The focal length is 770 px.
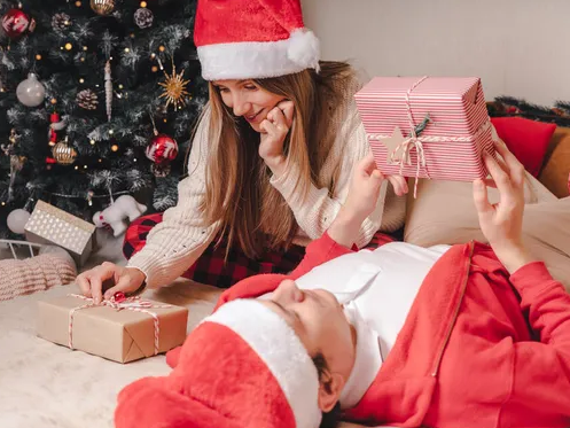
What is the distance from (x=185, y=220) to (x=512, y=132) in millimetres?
1036

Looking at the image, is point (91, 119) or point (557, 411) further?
point (91, 119)

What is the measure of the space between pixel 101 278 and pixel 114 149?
1324mm

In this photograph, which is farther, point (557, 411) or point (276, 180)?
point (276, 180)

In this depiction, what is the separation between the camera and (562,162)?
233 centimetres

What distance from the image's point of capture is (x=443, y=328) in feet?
3.96

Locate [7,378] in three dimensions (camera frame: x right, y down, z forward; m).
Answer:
(-0.51, 0.30, 1.45)

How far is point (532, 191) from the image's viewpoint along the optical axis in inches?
81.0

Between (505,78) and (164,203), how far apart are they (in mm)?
1334

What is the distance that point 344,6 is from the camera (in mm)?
3108

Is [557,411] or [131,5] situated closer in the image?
[557,411]

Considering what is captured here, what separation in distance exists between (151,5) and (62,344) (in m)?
1.78

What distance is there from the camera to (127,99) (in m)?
3.00

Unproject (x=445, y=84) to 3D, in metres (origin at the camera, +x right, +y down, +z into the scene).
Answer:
(0.28, -0.23, 1.36)

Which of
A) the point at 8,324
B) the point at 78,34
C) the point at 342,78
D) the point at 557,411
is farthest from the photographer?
the point at 78,34

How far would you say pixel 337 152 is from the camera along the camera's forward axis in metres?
2.07

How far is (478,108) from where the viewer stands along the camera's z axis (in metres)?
1.40

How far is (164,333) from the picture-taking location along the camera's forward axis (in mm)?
1602

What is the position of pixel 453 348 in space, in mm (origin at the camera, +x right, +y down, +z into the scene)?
(258, 205, 1179)

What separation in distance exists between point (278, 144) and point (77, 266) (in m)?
1.49

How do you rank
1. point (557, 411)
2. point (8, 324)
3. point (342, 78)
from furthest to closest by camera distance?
1. point (342, 78)
2. point (8, 324)
3. point (557, 411)

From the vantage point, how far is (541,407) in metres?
1.18

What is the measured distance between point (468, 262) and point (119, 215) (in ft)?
6.57
